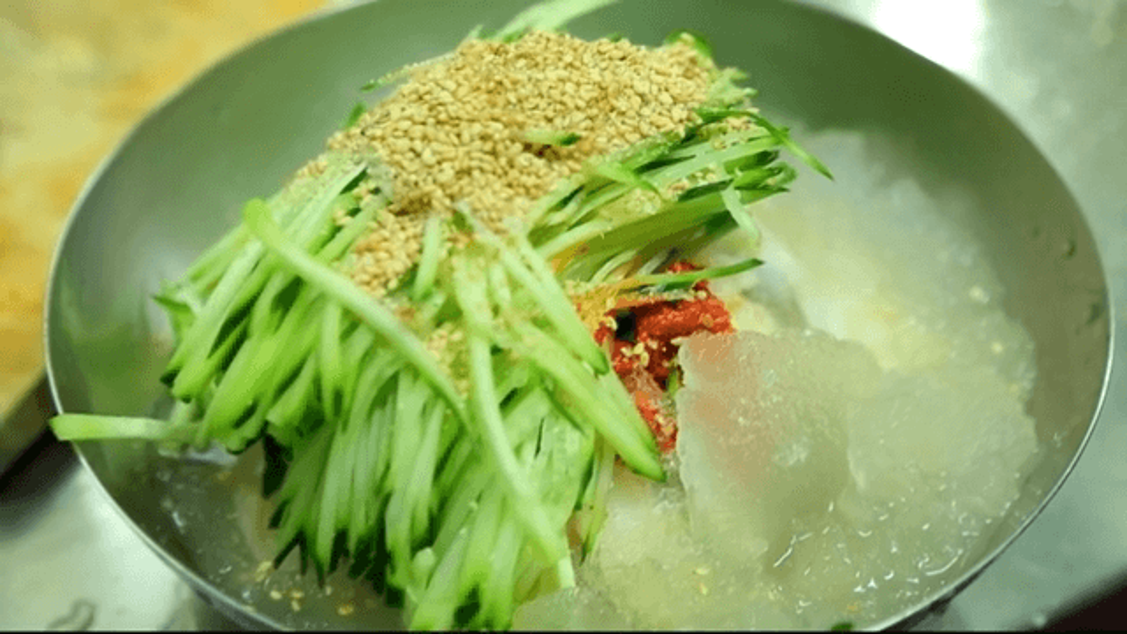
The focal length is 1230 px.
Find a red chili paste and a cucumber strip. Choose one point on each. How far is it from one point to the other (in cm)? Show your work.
Red chili paste: pixel (659, 347), depth ≈ 23.9 cm
Cucumber strip: pixel (506, 451), depth ≈ 20.9 cm
Gap in the image plane ≈ 3.3 cm
Depth gap = 23.9 - 20.9 = 3.0 cm
Distance = √(gap in the image plane² + depth gap²) = √(3.3² + 3.0²) = 4.5 cm
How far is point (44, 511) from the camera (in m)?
0.27
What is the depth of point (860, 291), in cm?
28.8
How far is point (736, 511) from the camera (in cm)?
22.4
